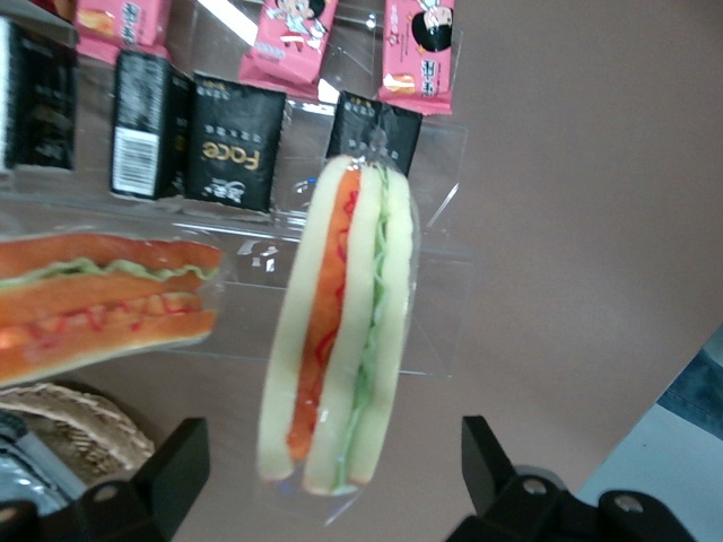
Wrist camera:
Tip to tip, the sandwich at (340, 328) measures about 151 millimetres.
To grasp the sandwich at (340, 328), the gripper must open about 54 millimetres.
